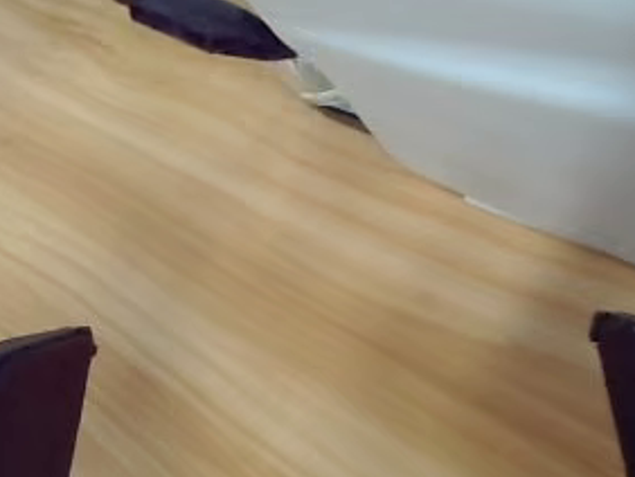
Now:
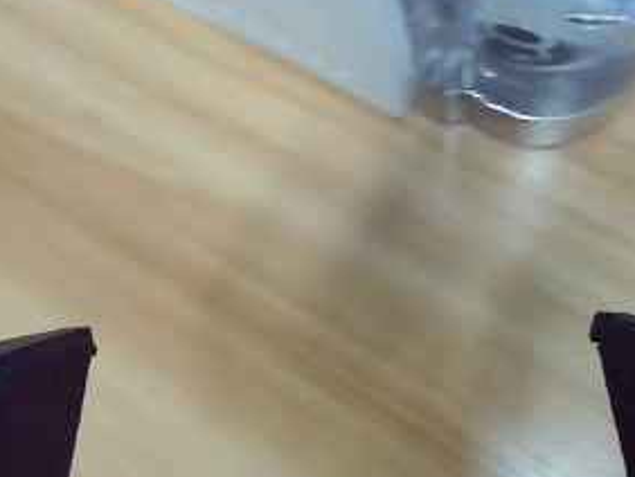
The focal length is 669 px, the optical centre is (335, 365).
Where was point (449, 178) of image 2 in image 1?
out of view
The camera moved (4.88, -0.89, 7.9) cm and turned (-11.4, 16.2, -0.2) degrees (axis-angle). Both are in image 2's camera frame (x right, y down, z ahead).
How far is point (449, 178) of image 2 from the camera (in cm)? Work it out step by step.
Match in image 1: out of view, so can't triangulate
Estimated depth ≈ 24.1 cm
